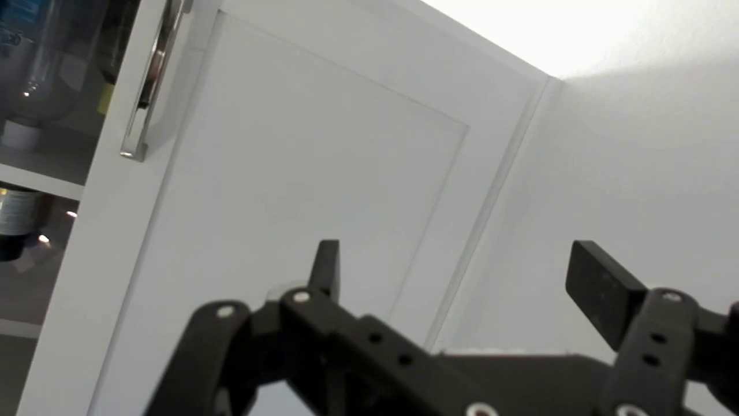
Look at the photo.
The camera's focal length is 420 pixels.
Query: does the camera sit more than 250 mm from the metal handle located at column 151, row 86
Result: Yes.
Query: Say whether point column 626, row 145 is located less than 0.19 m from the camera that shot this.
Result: No.
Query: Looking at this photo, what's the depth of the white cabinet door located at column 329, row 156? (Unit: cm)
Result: 44.4 cm.
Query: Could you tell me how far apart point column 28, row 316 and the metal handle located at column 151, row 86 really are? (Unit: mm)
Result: 300 mm.
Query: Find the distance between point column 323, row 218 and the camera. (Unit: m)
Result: 0.461 m.
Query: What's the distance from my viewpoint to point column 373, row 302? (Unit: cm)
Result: 51.7 cm.
